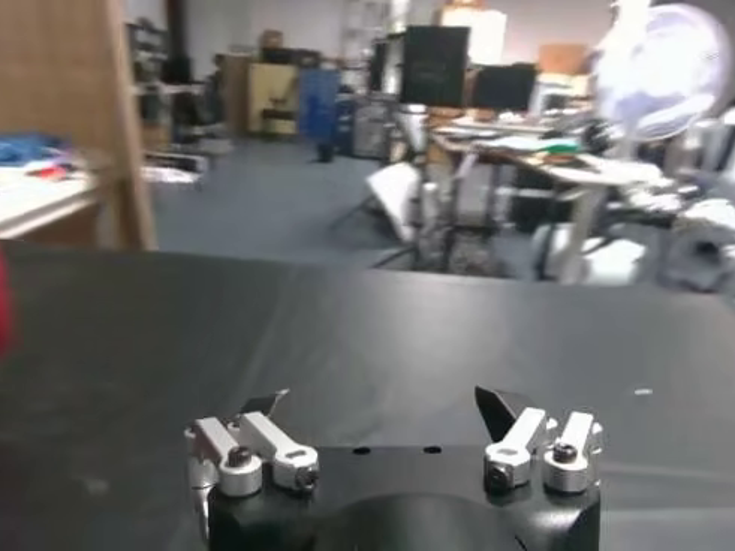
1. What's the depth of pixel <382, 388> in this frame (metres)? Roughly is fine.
about 0.43 metres
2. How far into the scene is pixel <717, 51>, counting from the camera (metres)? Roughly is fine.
about 1.34 metres
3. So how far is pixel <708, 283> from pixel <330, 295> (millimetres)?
about 3066 millimetres
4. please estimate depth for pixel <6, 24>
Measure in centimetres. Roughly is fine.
about 129 centimetres
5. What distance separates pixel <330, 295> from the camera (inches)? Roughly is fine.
about 23 inches
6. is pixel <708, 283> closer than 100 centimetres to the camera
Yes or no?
no
